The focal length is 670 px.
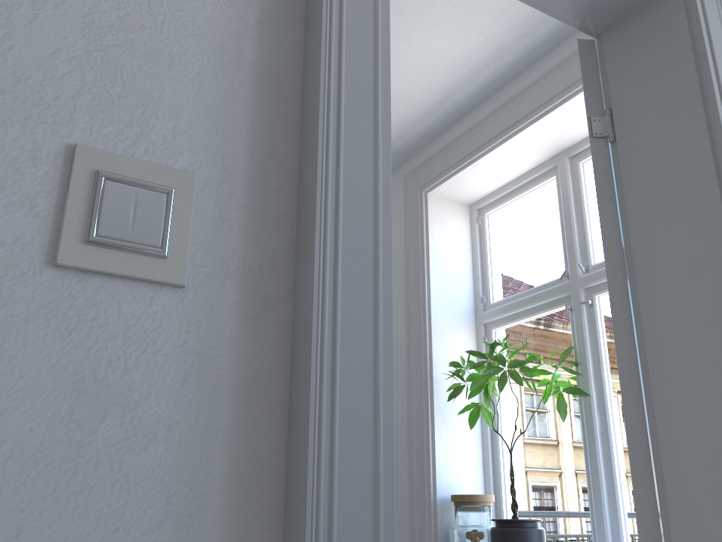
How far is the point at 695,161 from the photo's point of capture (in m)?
1.30

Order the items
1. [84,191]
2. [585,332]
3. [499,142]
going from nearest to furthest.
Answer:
[84,191]
[585,332]
[499,142]

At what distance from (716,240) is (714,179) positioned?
12 cm

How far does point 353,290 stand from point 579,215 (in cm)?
259

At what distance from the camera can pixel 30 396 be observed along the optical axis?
58 cm

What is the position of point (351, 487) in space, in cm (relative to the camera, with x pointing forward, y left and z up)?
(66, 1, -21)

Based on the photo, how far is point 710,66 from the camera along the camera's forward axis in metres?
1.32

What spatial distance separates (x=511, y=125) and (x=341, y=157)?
8.14 ft

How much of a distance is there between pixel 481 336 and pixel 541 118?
1.16 m

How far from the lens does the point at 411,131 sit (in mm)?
3587

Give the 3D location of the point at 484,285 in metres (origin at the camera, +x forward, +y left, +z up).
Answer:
(3.60, -0.66, -0.08)

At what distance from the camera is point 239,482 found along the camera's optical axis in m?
0.65

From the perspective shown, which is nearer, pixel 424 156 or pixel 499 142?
pixel 499 142

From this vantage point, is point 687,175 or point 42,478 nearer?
point 42,478

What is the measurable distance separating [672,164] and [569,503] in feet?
6.48

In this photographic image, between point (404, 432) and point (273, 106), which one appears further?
point (404, 432)

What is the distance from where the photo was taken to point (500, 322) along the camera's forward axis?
3.43 metres

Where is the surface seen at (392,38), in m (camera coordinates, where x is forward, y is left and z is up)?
(2.89, -0.13, 1.00)

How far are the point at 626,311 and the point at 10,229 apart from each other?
1157mm

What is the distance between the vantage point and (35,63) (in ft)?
2.20

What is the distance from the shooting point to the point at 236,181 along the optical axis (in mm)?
750

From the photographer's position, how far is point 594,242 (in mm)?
3018

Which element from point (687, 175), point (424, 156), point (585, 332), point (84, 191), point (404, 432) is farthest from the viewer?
point (424, 156)
